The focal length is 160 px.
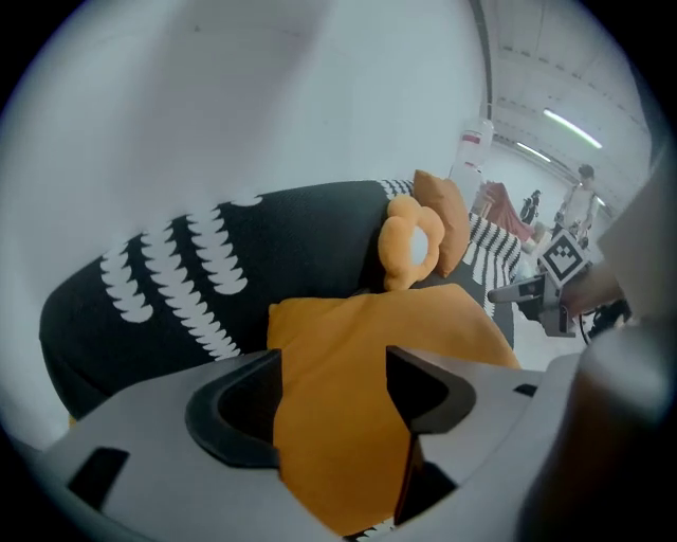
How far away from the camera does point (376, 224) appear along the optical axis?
40.8cm

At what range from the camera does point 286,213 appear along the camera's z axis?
23.7 centimetres

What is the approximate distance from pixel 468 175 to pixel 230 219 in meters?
1.71

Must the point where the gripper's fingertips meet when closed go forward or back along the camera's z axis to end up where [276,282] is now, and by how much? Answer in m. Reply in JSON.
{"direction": "forward", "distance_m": 0.139}

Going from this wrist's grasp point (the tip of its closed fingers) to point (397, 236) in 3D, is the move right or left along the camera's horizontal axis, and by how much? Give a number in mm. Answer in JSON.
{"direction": "right", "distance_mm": 129}

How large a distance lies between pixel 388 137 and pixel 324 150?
25.7cm

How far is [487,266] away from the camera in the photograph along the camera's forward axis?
629 mm

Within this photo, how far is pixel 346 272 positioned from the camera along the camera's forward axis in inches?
14.73

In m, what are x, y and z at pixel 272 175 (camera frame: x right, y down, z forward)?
(-0.108, -0.156, 0.225)

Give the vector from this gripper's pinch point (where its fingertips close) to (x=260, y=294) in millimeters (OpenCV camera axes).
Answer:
(-130, -17, 124)

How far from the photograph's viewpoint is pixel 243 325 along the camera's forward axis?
22.4cm

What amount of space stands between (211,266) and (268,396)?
179 mm

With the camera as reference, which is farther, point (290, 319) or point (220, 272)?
point (290, 319)

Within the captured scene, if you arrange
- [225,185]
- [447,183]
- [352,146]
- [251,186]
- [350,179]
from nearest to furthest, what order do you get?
[225,185], [251,186], [352,146], [350,179], [447,183]

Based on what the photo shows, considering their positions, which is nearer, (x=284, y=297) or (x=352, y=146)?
(x=284, y=297)

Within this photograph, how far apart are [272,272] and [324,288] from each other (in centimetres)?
12.6

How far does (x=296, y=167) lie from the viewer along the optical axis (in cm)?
24.8

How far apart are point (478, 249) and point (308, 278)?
3.280 ft

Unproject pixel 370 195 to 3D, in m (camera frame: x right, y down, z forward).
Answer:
(0.081, -0.194, 0.378)

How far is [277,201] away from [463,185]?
1608 mm

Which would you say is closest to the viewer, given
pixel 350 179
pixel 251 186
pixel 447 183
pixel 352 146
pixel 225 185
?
pixel 225 185

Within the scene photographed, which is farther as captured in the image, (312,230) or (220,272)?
(312,230)

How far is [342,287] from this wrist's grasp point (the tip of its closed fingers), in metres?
0.27

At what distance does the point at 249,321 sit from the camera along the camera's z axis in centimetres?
23.0

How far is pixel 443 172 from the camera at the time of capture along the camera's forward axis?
930 millimetres

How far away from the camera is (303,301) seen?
259 mm

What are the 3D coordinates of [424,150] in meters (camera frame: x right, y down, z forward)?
(0.396, -0.557, 0.580)
